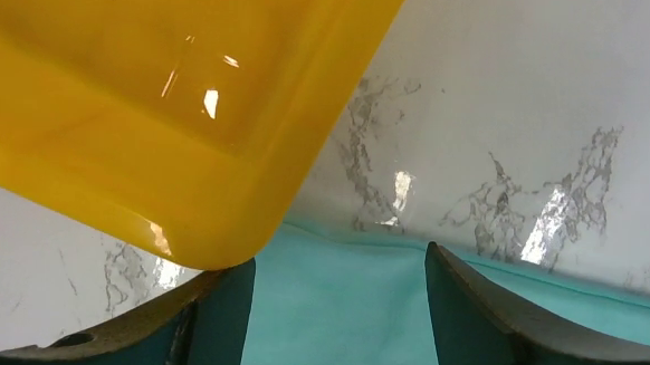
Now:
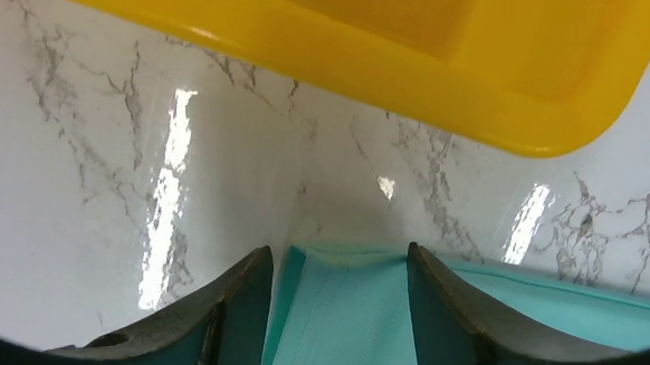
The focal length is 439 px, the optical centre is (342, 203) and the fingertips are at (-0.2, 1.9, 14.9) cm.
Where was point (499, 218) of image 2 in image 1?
[418, 191]
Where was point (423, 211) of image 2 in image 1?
[346, 179]
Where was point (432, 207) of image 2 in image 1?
[354, 176]
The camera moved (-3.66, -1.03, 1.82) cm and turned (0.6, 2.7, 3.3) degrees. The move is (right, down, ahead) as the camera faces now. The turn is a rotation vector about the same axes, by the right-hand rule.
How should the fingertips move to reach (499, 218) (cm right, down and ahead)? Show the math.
Match in image 1: (418, 191)
Lens distortion: small
Corrected for the turn = (418, 191) rotated by (-0.6, -2.7, -3.3) degrees = (396, 192)
Disparity in x = 396 - 499 = -103 px
Pixels from centre = 396 - 342 = 54 px
Depth = (focal length * move right - pixels from centre * move ahead) / disparity = (439 * (-3.66) - 54 * 1.82) / (-103) = (-1606.74 - 98.28) / (-103) = -1705.02 / (-103) = 16.6 cm
Right of the camera = (x - centre x) * depth / focal length = (499 - 342) * 16.6 / 439 = 5.9 cm
Down from the camera = (y - centre y) * depth / focal length = (218 - 203) * 16.6 / 439 = 0.6 cm
From the fingertips = (right, down, depth) - fingertips = (5.9, 0.6, 16.6) - (-0.2, 1.9, 14.9) = (6.1, -1.3, 1.7) cm
Would closing now pinch that exact spot? no
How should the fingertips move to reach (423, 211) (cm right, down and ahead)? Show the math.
Match in image 1: (346, 179)
Lens distortion: small
Corrected for the turn = (346, 179) rotated by (-0.6, -2.7, -3.3) degrees = (324, 184)
Disparity in x = 324 - 423 = -99 px
Pixels from centre = 324 - 342 = -18 px
Depth = (focal length * move right - pixels from centre * move ahead) / disparity = (439 * (-3.66) - (-18) * 1.82) / (-99) = (-1606.74 - (-32.76)) / (-99) = -1573.98 / (-99) = 15.9 cm
Right of the camera = (x - centre x) * depth / focal length = (423 - 342) * 15.9 / 439 = 2.9 cm
Down from the camera = (y - centre y) * depth / focal length = (211 - 203) * 15.9 / 439 = 0.3 cm
From the fingertips = (right, down, depth) - fingertips = (2.9, 0.3, 15.9) - (-0.2, 1.9, 14.9) = (3.1, -1.6, 1.0) cm
Would closing now pinch that exact spot? no
